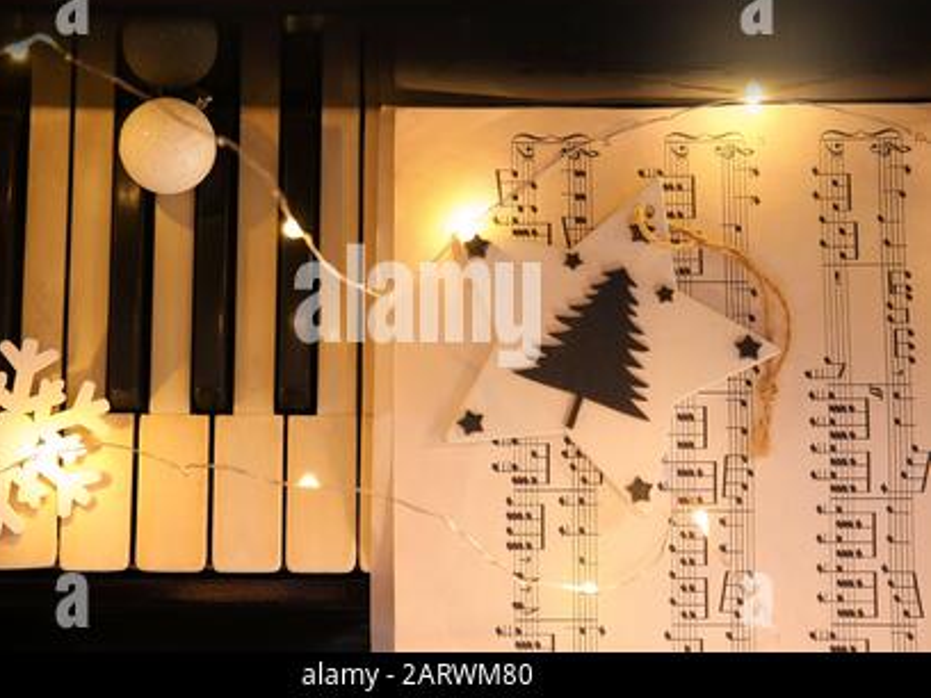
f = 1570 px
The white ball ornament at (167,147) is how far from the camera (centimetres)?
approx. 47.3 cm
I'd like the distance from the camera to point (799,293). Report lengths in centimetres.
approx. 49.1 cm
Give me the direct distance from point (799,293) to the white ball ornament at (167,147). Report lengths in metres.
approx. 0.200 m
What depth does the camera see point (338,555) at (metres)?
approx. 0.483 m
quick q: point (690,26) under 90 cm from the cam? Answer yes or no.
yes
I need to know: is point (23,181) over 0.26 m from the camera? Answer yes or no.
yes
